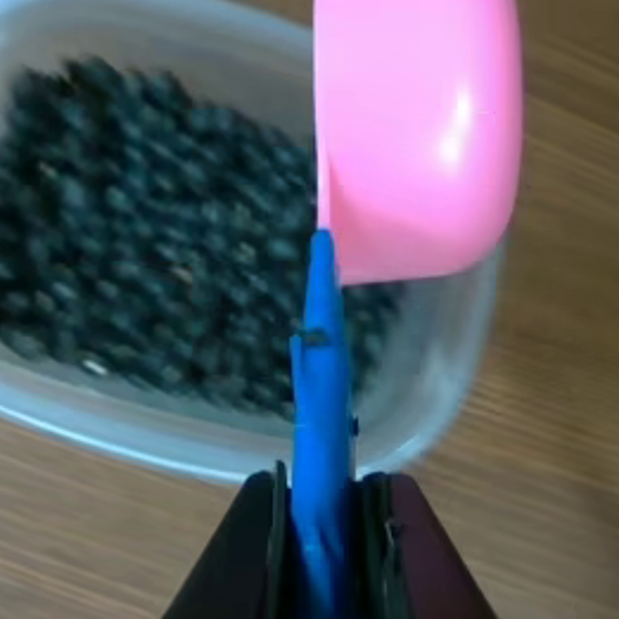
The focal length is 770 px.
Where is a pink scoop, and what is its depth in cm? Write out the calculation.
Pixel: (416, 10)
Edges: (316, 94), (520, 94)
Span in the image = 520 - 316 = 204 px
True span ~ 3.5 cm
Depth = focal length * true span / span in the image = 770 * 3.5 / 204 = 13.2 cm
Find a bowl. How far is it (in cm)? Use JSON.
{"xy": [55, 15], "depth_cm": 20.8}
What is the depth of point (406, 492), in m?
0.086
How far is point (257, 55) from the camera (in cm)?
21.7
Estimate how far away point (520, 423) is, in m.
0.281
